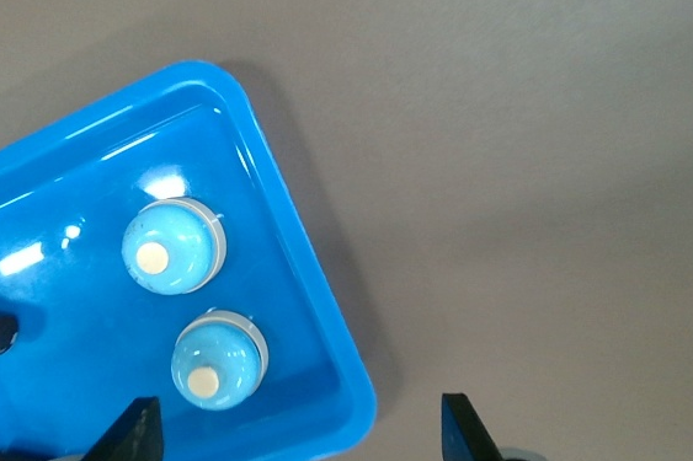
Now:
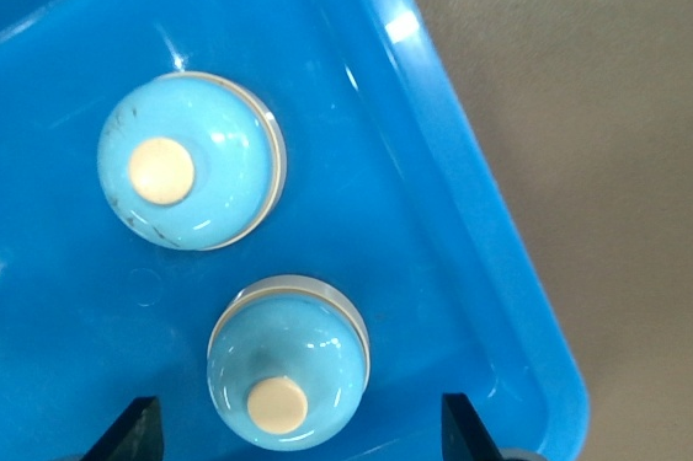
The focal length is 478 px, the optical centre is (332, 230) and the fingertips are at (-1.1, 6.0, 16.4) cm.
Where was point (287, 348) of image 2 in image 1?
[212, 352]
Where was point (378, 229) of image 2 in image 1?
[275, 288]
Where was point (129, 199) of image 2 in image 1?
[136, 269]
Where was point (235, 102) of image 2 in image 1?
[193, 219]
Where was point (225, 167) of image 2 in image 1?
[186, 253]
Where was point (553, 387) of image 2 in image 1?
[357, 393]
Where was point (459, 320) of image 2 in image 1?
[320, 346]
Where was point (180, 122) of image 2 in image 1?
[163, 231]
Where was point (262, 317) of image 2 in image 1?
[201, 334]
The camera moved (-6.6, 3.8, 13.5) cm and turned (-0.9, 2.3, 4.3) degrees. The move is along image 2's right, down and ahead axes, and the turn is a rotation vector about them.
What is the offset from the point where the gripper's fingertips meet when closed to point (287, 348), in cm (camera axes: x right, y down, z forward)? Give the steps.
In image 1: (212, 352)
Lens distortion: small
Without the rotation = (212, 352) rotated by (0.9, -2.3, -4.3) degrees = (201, 355)
Disparity in x = 201 - 287 = -86 px
Pixels from centre = 201 - 332 = -131 px
Depth = (focal length × move right - pixels from centre × move ahead) / disparity = (478 × (-6.6) - (-131) × 13.5) / (-86) = (-3154.8 - (-1768.5)) / (-86) = -1386.3 / (-86) = 16.1 cm
Right of the camera = (x - centre x) × depth / focal length = (287 - 332) × 16.1 / 478 = -1.5 cm
Down from the camera = (y - centre y) × depth / focal length = (348 - 230) × 16.1 / 478 = 4.0 cm
From the fingertips = (right, down, depth) - fingertips = (-1.5, 4.0, 16.1) - (-1.1, 6.0, 16.4) = (-0.4, -2.0, -0.3) cm
If I closed now, would that point be between the fingertips? no
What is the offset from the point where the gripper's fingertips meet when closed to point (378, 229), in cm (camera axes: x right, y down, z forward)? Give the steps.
In image 1: (275, 288)
Lens distortion: small
Without the rotation = (275, 288) rotated by (0.9, -2.3, -4.3) degrees = (260, 286)
Disparity in x = 260 - 378 = -118 px
Pixels from centre = 260 - 332 = -72 px
Depth = (focal length × move right - pixels from centre × move ahead) / disparity = (478 × (-6.6) - (-72) × 13.5) / (-118) = (-3154.8 - (-972)) / (-118) = -2182.8 / (-118) = 18.5 cm
Right of the camera = (x - centre x) × depth / focal length = (378 - 332) × 18.5 / 478 = 1.8 cm
Down from the camera = (y - centre y) × depth / focal length = (229 - 230) × 18.5 / 478 = 0.0 cm
From the fingertips = (right, down, depth) - fingertips = (1.8, 0.0, 18.5) - (-1.1, 6.0, 16.4) = (2.9, -6.0, 2.1) cm
If I closed now, would that point be between the fingertips? no
